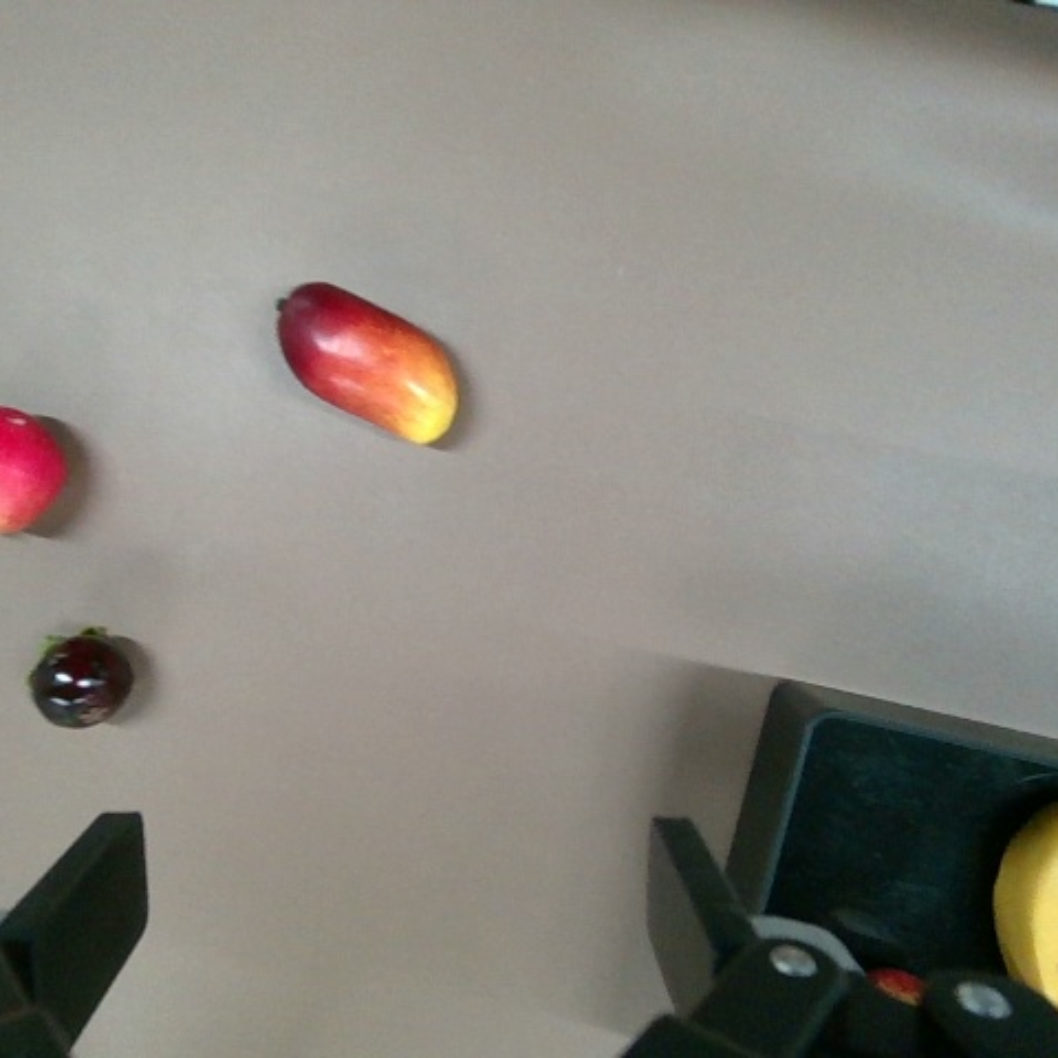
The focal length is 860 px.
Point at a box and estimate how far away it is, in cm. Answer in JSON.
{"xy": [907, 805], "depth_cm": 52.0}
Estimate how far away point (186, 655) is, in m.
0.574
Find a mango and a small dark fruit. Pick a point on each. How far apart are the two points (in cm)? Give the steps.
Mango: at (371, 364), depth ≈ 48.6 cm
Small dark fruit: at (82, 682), depth ≈ 53.3 cm
Offset in the image plane ≈ 26.5 cm
Depth offset = 53.3 - 48.6 = 4.7 cm
Total distance = √(offset in the image plane² + depth offset²) = √(26.5² + 4.7²) = 26.9 cm
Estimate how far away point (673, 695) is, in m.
0.535
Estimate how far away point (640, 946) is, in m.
0.551
